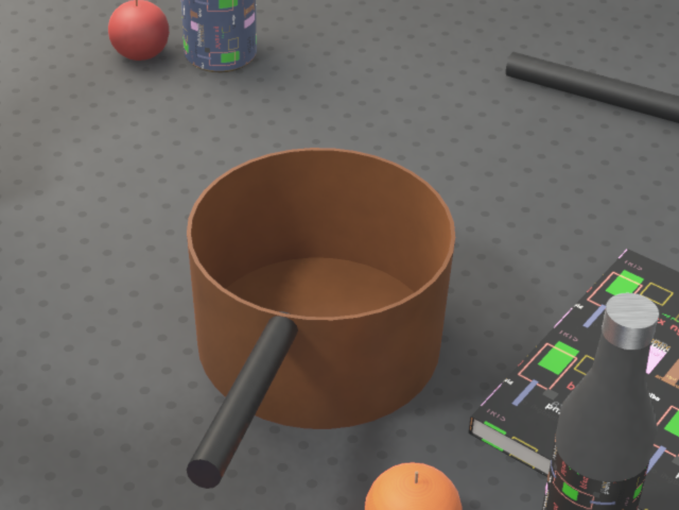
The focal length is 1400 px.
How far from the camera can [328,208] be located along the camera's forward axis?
3.783 ft

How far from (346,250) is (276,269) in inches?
2.41

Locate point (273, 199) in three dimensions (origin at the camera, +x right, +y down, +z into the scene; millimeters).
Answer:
(-54, -45, 1137)

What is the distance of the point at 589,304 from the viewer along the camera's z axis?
3.700 ft

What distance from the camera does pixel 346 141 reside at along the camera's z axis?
1319 mm

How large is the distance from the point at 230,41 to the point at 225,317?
0.454 m

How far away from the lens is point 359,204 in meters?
1.144

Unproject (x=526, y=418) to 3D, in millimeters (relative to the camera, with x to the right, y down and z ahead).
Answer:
(138, 120, 1033)

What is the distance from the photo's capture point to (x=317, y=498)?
0.995m

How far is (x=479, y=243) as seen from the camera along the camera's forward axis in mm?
1211

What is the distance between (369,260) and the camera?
1176 millimetres

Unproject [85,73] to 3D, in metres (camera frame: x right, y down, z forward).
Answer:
(-0.255, -0.181, 1.397)

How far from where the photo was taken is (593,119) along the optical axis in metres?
1.356

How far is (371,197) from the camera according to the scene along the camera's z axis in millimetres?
1134

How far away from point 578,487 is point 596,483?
1.3cm
